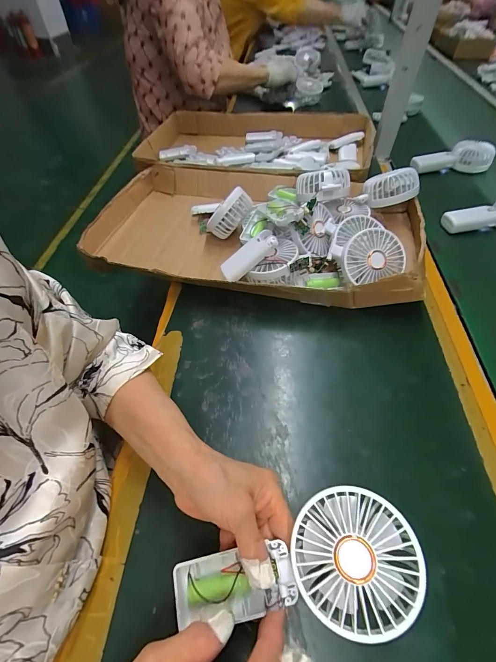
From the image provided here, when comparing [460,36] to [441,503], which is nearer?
[441,503]

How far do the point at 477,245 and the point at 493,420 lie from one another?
379 mm

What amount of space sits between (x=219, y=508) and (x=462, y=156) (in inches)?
35.42

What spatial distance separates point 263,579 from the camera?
221 mm

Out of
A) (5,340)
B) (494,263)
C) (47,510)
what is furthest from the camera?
(494,263)

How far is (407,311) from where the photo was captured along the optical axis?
17.36 inches

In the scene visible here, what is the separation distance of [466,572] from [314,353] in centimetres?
25.2

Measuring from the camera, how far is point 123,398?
0.995ft

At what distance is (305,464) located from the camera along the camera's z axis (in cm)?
33.1

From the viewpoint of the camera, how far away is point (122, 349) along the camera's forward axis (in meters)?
0.34

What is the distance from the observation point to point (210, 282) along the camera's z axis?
0.45m

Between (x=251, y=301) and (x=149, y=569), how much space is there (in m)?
0.34

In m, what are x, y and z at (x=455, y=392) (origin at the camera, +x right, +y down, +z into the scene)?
(0.250, 0.074, 0.372)

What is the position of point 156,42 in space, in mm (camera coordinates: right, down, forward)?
(-251, -789, 845)

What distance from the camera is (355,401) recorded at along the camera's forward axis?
372 millimetres

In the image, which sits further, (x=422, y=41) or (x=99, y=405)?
(x=422, y=41)

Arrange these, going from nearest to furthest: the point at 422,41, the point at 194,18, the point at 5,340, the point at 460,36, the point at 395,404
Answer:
the point at 5,340, the point at 395,404, the point at 422,41, the point at 194,18, the point at 460,36

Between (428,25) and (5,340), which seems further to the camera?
(428,25)

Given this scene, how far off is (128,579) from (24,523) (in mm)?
119

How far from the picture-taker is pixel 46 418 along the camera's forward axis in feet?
0.75

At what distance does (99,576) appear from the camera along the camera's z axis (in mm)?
276

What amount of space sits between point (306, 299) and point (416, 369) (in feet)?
0.56

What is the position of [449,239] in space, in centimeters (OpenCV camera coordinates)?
(38.4, -17.3, 58.7)
